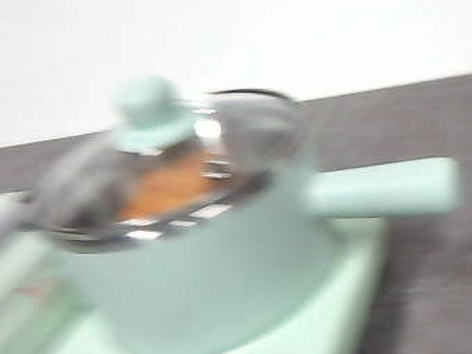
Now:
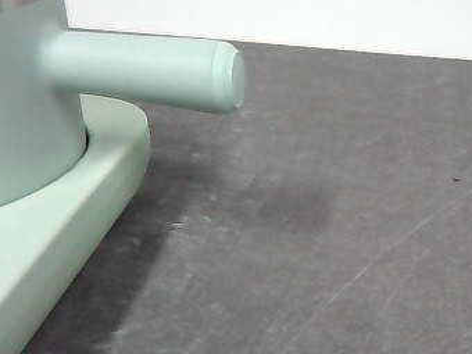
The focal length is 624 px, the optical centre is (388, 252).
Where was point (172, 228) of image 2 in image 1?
[410, 294]
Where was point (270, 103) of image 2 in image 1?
[469, 144]
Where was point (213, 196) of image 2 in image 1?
[437, 255]
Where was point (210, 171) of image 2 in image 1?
[431, 230]
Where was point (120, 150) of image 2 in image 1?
[367, 245]
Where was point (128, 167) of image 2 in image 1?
[376, 258]
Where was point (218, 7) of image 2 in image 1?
[408, 54]
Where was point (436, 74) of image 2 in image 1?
out of view
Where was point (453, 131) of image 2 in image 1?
out of view
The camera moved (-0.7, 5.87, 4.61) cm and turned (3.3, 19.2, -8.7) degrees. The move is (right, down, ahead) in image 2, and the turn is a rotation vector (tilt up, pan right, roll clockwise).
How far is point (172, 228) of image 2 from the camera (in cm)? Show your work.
In image 1: (410, 294)
Lens distortion: small
With the camera's turn undone = (410, 294) rotated by (-3.3, -19.2, 8.7) degrees = (185, 320)
Disparity in y = 320 − 228 = 92 px
Pixels from centre = 320 − 252 = 68 px
Depth = (focal length × move down − pixels from centre × move ahead) ÷ disparity = (624 × 5.87 − 68 × 4.61) ÷ 92 = (3662.88 − 313.48) ÷ 92 = 3349.4 ÷ 92 = 36.4 cm
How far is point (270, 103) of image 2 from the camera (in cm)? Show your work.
In image 1: (469, 144)
Lens distortion: small
With the camera's turn undone = (469, 144) rotated by (-3.3, -19.2, 8.7) degrees = (271, 178)
Disparity in y = 178 − 103 = 75 px
Pixels from centre = 178 − 252 = -74 px
Depth = (focal length × move down − pixels from centre × move ahead) ÷ disparity = (624 × 5.87 − (-74) × 4.61) ÷ 75 = (3662.88 − (-341.14)) ÷ 75 = 4004.02 ÷ 75 = 53.4 cm
